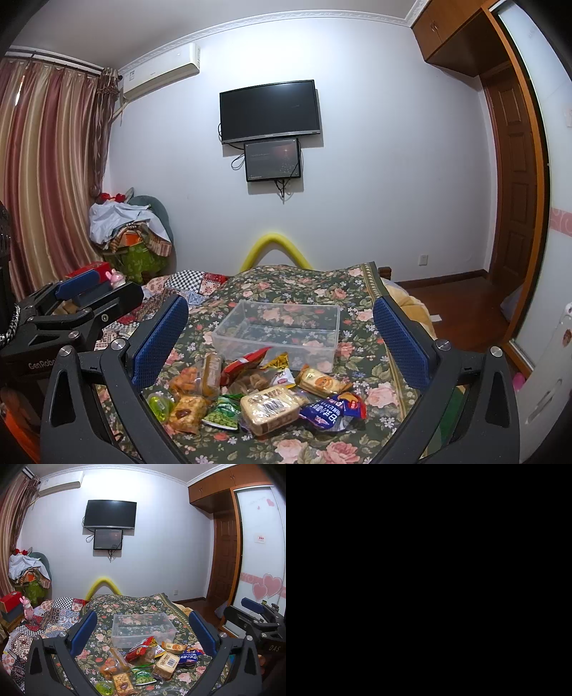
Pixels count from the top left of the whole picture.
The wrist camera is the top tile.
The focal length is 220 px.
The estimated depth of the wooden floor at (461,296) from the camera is 52.8 inches.
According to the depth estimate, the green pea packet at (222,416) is 9.8 inches from the camera.
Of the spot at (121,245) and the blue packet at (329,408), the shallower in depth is the blue packet at (329,408).
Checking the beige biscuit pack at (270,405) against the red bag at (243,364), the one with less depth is the beige biscuit pack.
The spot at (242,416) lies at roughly 9.7 inches from the camera.
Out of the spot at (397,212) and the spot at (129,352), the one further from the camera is the spot at (397,212).
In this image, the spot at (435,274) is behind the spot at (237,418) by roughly 53.3 inches.
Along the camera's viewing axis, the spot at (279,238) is 65.6 inches out.
